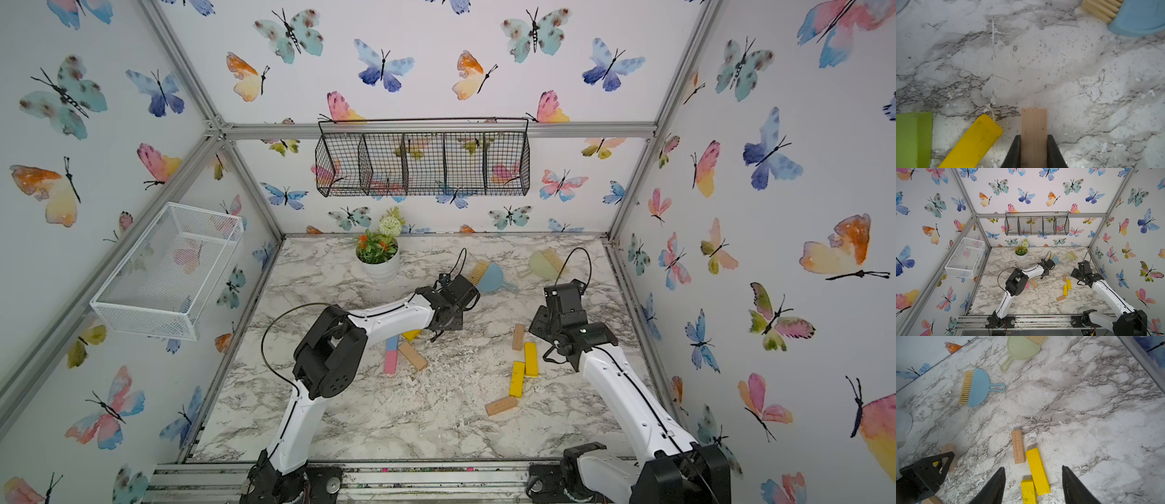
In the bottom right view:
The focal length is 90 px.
[INFO] the tan block near (1018, 446) lateral position vs fingertips (millimeters; count right as positive): -34
[INFO] the tan block near (1018, 446) camera depth (millimeters): 234
